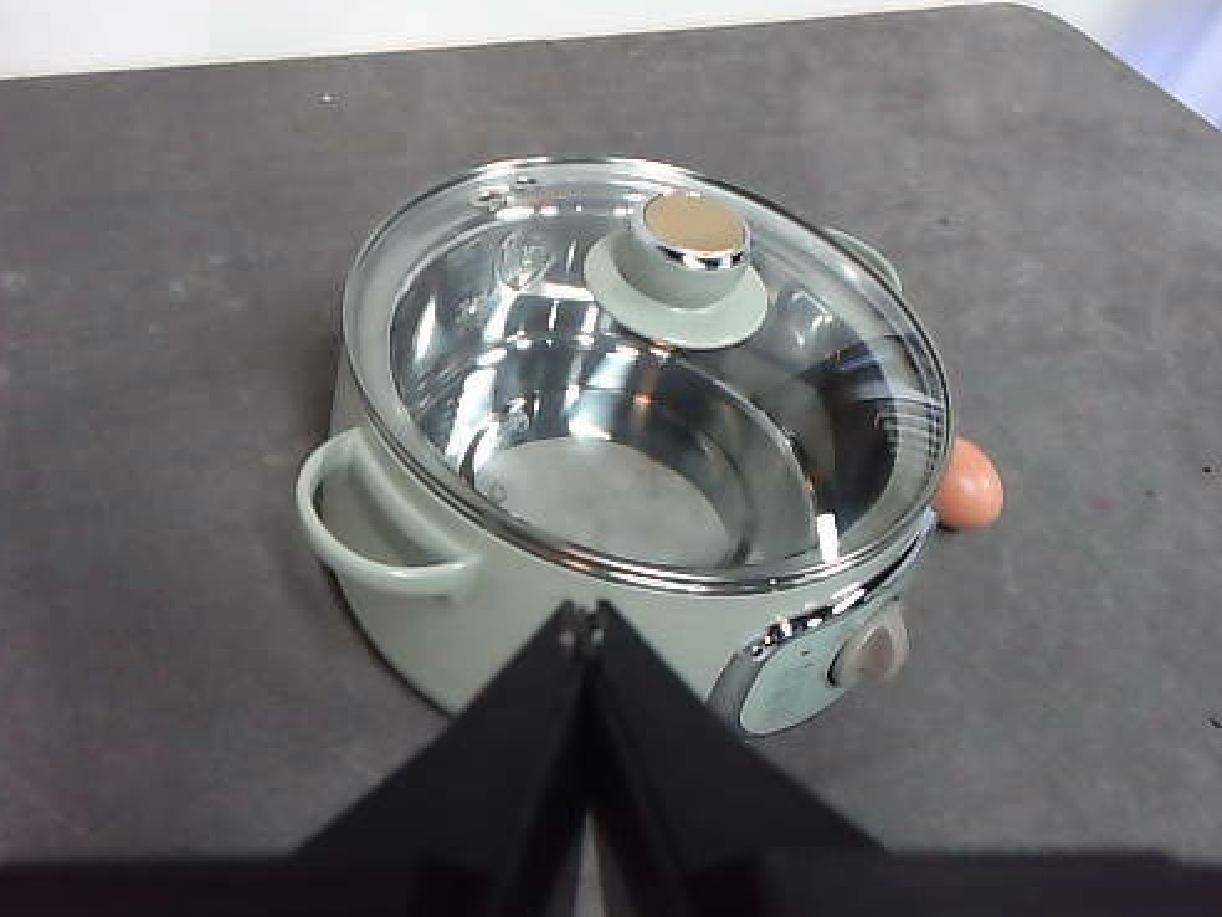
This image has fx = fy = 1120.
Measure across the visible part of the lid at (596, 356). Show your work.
Physical size ≈ 23.3 cm
Edges: (353, 272), (940, 476)
Size in pixels = √((940 - 353)² + (476 - 272)²) = 621 px
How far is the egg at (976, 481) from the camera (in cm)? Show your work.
Physical size ≈ 3.9 cm
Edges: (959, 528), (986, 456)
Size in pixels = √((986 - 959)² + (528 - 456)²) = 77 px
Distance from the camera = focal length · physical size / size in pixels = 1120 · 3.9 / 77 = 56.7 cm
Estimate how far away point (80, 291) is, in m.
0.59
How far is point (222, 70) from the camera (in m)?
0.76
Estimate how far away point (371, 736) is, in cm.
44.6
